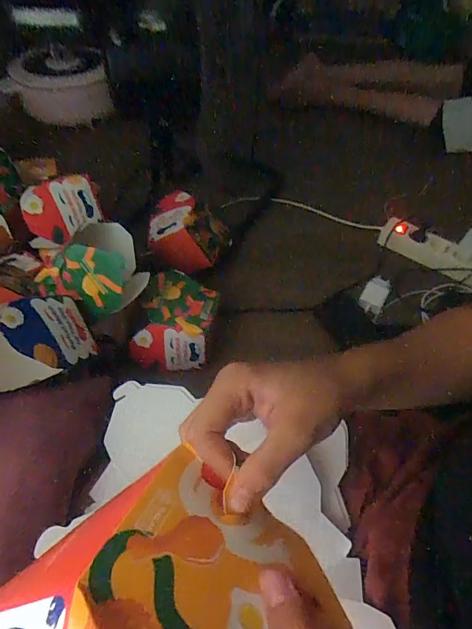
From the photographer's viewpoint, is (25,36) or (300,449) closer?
(300,449)

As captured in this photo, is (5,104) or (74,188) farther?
(5,104)

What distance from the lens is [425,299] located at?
29.94 inches

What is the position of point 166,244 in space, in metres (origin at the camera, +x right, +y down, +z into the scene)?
(-0.120, -0.121, 0.702)

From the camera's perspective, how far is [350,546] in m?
0.354

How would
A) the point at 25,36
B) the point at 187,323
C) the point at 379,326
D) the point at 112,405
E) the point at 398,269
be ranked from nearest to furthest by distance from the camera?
1. the point at 112,405
2. the point at 187,323
3. the point at 379,326
4. the point at 398,269
5. the point at 25,36

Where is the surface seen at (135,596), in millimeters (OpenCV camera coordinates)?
(-39, 109, 156)

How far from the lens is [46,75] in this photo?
1.038m

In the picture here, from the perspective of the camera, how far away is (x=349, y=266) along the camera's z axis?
847mm

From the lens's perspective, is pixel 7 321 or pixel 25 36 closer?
pixel 7 321

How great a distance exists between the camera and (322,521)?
14.54 inches

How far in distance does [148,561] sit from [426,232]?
0.819m

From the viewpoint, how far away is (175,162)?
1.013 m

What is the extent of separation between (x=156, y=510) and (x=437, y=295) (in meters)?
0.721

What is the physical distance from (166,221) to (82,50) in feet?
2.279

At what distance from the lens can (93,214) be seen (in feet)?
2.178

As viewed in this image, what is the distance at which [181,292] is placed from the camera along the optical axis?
0.616 meters

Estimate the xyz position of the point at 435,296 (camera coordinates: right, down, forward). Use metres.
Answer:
(0.376, -0.034, 0.764)

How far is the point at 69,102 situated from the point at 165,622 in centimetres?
121.2

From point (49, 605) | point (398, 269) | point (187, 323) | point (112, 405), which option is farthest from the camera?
point (398, 269)

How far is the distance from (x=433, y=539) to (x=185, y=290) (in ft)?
1.440

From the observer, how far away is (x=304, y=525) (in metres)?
0.368

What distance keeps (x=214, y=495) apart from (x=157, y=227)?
1.910 feet
